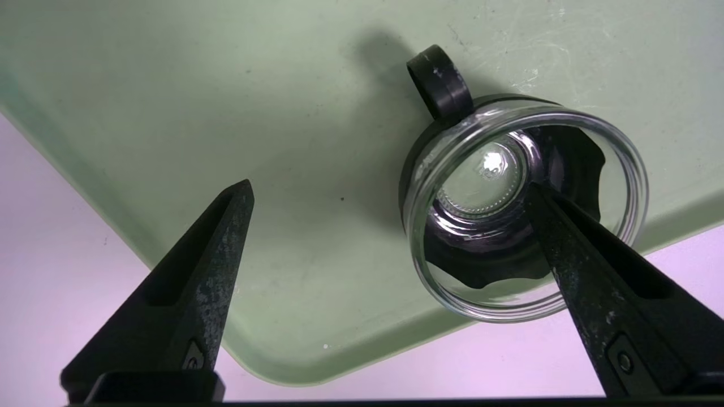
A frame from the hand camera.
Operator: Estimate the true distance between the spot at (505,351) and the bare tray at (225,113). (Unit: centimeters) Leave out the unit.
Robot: 19.4
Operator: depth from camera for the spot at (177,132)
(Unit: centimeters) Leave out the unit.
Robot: 15.0
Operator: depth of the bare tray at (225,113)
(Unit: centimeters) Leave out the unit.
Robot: 14.8
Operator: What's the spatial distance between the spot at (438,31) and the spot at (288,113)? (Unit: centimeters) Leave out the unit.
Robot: 6.6
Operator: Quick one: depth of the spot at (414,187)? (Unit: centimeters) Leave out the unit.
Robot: 11.9
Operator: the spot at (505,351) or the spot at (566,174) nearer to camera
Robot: spot at (566,174)
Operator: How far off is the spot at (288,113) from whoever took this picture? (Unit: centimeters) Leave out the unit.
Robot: 14.8
